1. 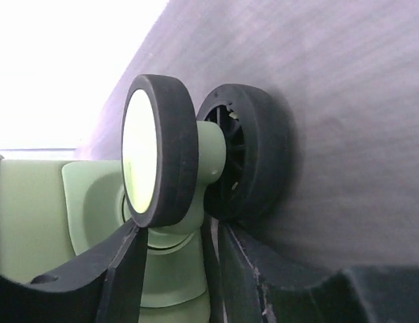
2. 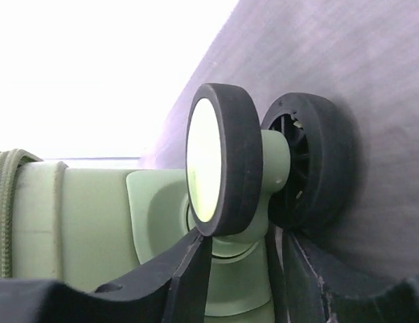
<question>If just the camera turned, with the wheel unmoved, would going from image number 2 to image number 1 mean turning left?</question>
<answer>no</answer>
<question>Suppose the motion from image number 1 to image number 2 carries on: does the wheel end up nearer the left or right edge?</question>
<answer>right</answer>
